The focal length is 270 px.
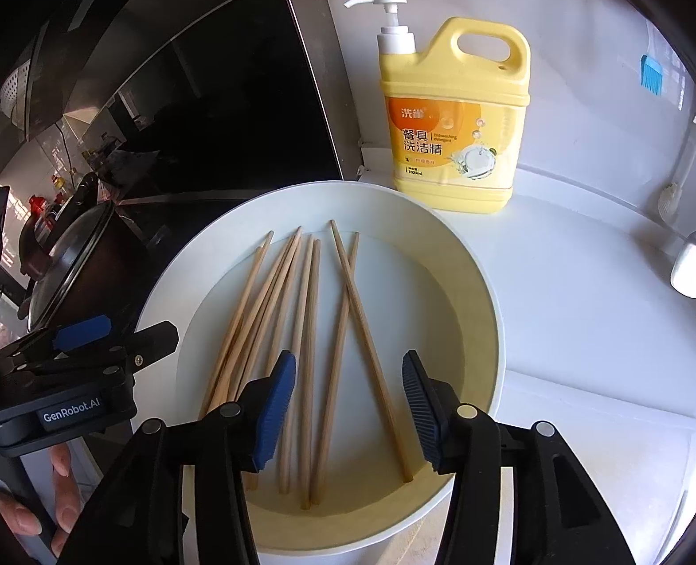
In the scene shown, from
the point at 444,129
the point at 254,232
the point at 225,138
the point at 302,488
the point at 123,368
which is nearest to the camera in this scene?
the point at 123,368

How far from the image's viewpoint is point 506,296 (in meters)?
0.225

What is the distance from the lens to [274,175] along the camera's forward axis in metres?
0.361

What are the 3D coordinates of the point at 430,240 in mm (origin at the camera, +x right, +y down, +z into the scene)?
(65, -34, 210)

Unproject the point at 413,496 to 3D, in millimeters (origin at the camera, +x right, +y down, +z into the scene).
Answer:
(36, 117, 113)

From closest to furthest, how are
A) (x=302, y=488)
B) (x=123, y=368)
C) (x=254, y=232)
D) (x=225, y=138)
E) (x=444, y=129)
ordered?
(x=123, y=368) → (x=302, y=488) → (x=444, y=129) → (x=254, y=232) → (x=225, y=138)

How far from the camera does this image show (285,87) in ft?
0.767

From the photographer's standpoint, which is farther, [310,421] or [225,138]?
[225,138]

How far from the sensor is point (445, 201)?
0.284m

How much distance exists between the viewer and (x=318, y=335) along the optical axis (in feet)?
0.719

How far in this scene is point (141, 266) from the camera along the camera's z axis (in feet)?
0.809

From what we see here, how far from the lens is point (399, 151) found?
0.255 metres

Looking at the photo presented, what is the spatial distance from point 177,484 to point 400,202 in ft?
0.731

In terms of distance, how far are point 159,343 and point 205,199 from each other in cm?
42.2

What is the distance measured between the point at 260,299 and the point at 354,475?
168mm

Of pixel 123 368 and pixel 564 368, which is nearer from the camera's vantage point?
pixel 123 368

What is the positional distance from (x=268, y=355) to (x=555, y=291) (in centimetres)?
27.9

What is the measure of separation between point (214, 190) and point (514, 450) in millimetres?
527

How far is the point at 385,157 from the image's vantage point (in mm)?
351

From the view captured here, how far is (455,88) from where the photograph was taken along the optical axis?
174mm

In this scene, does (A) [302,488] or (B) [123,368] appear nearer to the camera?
(B) [123,368]

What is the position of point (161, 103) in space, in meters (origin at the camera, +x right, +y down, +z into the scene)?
(-0.299, -0.296, 0.291)

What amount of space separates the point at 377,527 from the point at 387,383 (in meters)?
0.104
